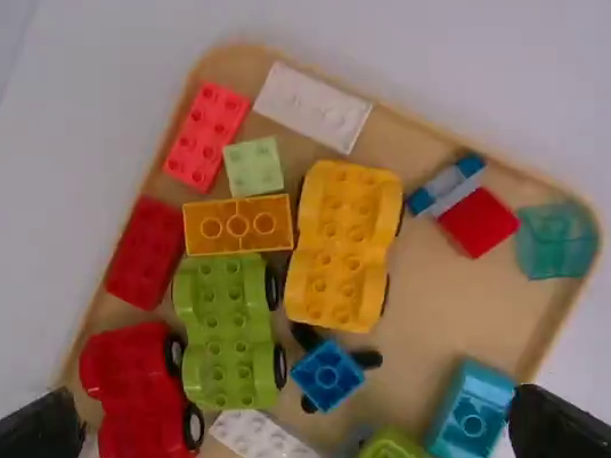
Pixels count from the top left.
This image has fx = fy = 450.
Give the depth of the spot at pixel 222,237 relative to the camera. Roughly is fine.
26 centimetres
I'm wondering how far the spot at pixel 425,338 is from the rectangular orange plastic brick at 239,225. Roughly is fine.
13 centimetres
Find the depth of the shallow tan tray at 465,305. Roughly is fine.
27 centimetres
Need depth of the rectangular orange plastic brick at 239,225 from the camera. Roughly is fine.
26 centimetres
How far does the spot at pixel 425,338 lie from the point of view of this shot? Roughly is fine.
28 centimetres
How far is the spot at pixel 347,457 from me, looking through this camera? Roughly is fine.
28 centimetres
